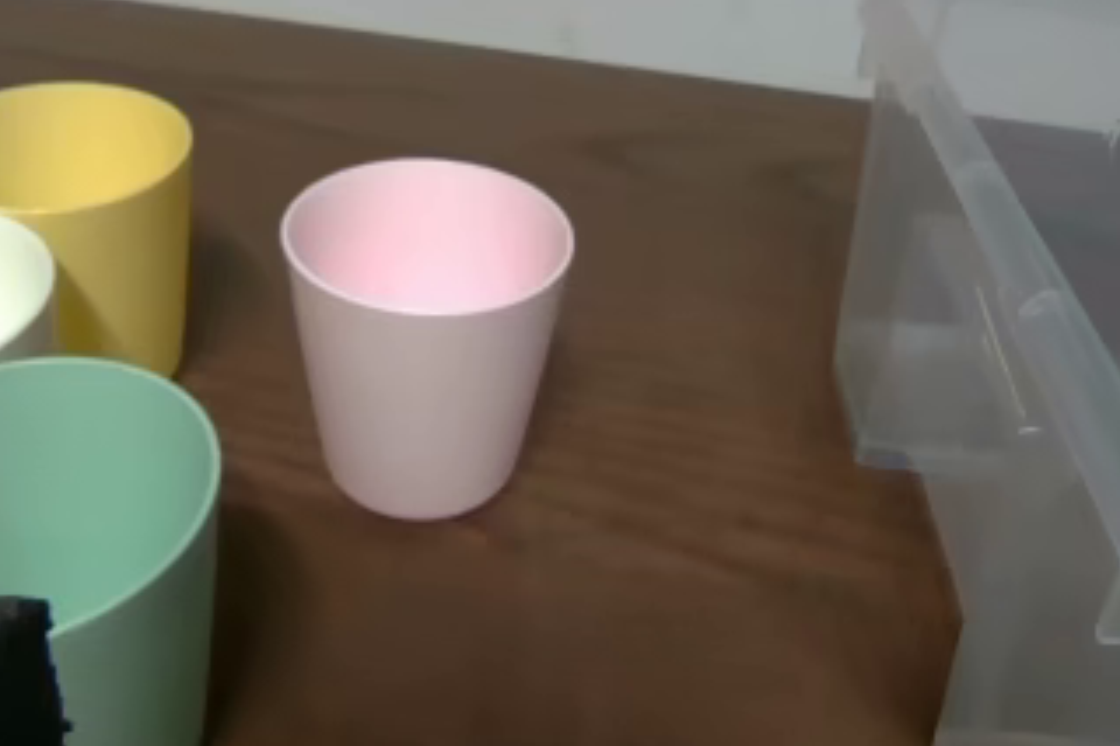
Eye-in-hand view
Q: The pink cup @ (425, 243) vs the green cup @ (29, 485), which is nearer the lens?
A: the green cup
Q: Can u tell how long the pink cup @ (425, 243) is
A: about 10.1 cm
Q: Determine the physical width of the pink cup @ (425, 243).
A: about 6.7 cm
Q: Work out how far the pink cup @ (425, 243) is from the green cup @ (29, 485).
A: about 12.9 cm
